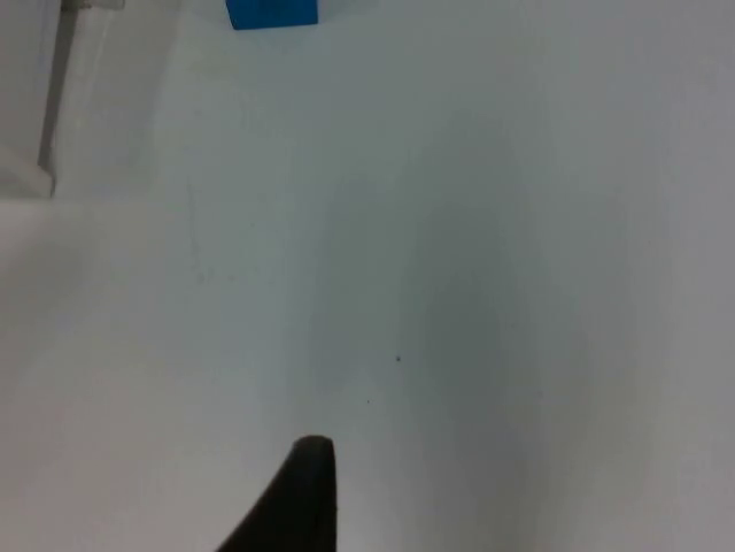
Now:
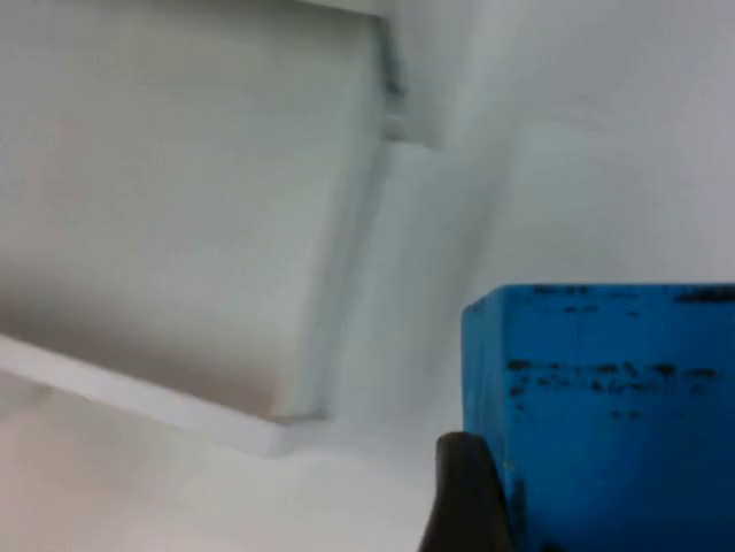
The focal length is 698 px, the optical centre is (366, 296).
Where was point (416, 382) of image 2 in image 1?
[102, 187]
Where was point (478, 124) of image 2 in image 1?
out of view
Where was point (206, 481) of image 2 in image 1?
out of view
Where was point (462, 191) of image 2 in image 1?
[123, 37]
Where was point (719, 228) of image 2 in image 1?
[321, 36]
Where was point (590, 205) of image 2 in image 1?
[225, 33]
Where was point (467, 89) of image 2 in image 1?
out of view
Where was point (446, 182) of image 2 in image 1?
[109, 32]
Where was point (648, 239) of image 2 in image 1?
[270, 52]
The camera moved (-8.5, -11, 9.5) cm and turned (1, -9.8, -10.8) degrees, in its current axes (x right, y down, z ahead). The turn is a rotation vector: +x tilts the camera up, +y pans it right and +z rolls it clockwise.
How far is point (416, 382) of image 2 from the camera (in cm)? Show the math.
Match in image 1: (102, 187)
Lens distortion: small
Corrected for the turn = (102, 187) rotated by (-1, 9.8, 10.8) degrees = (254, 170)
Disparity in y = 170 - 382 = -212 px
Pixels from centre = 170 - 296 = -126 px
Depth = (focal length * move down - pixels from centre * move ahead) / disparity = (698 * (-11) - (-126) * 9.5) / (-212) = (-7678 - (-1197)) / (-212) = -6481 / (-212) = 30.6 cm
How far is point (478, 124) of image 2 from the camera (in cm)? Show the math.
Match in image 1: out of view, so can't triangulate
Estimated depth ~ 34.3 cm
